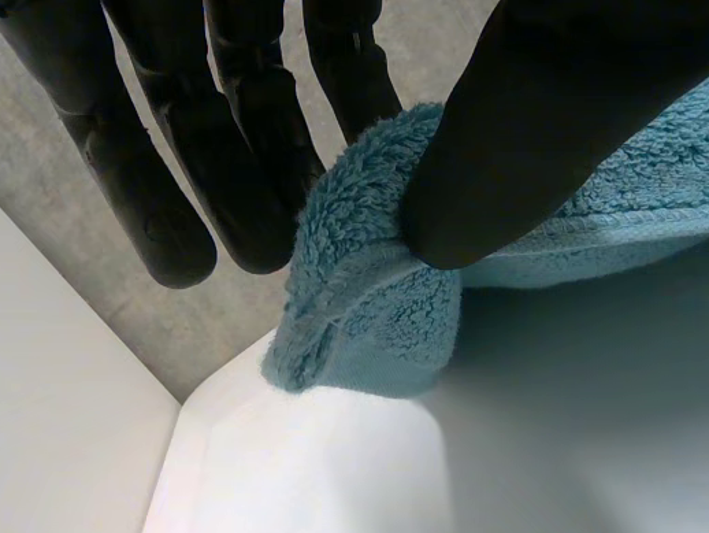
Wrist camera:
- What's the depth to the spot at pixel (323, 426)?
Options: 0.09 meters | 0.19 meters | 0.41 meters
- 0.41 meters
- Please tell me the depth of the spot at pixel (248, 332) as seen from the camera.
Options: 0.68 meters | 0.37 meters
- 0.68 meters
- In terms of depth, which comes first from the camera: the spot at pixel (73, 502) or the spot at pixel (78, 289)?
Options: the spot at pixel (73, 502) | the spot at pixel (78, 289)
- the spot at pixel (73, 502)
- Tell me the distance from the viewpoint to the spot at pixel (294, 48).
Options: 0.60 meters | 0.14 meters | 0.37 meters | 0.23 meters
- 0.60 meters
